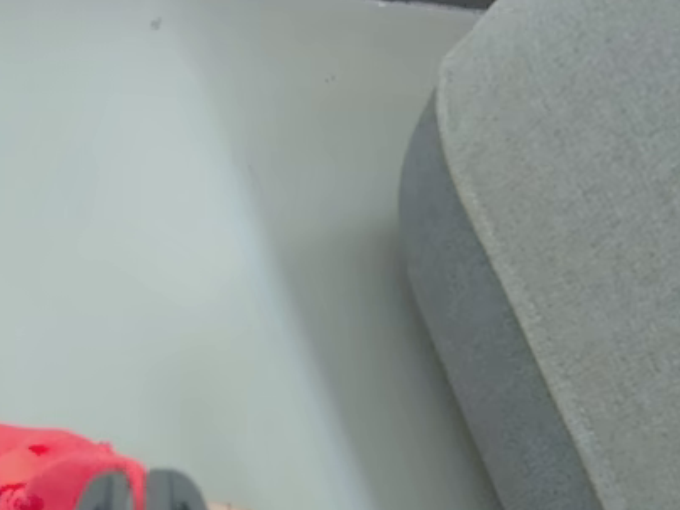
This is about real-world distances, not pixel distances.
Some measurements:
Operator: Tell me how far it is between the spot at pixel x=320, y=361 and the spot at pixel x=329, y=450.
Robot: 2.2 inches
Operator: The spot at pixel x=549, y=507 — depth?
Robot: 16.6 inches
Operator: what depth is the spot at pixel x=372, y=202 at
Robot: 23.3 inches
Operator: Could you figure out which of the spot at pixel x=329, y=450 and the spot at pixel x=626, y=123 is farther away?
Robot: The spot at pixel x=329, y=450
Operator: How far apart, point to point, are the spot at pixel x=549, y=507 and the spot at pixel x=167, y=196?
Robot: 10.5 inches
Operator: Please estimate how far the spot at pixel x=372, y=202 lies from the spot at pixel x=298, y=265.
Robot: 3.6 inches
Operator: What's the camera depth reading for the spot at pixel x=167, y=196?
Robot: 19.2 inches
